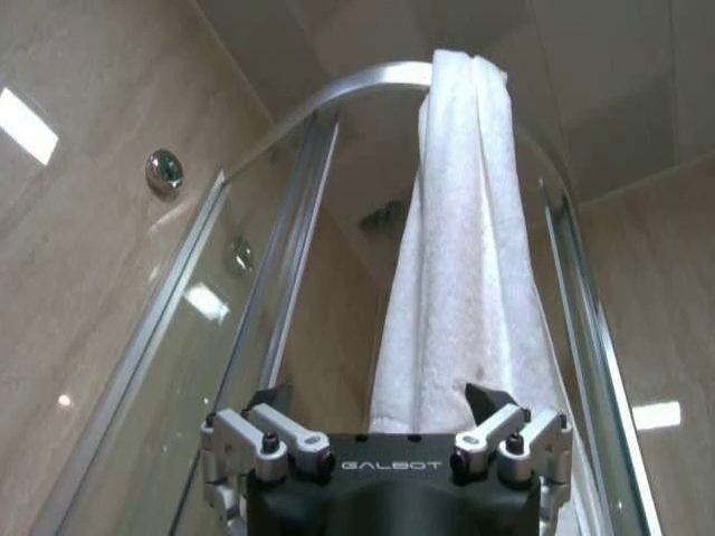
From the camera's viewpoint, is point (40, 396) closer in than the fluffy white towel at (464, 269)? no
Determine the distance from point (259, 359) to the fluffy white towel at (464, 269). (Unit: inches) 12.6 in
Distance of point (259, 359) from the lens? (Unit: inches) 21.8 in
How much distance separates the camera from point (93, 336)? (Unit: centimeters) 76.5 cm
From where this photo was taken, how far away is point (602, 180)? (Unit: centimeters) 127.0 cm
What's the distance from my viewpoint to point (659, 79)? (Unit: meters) 1.076 m
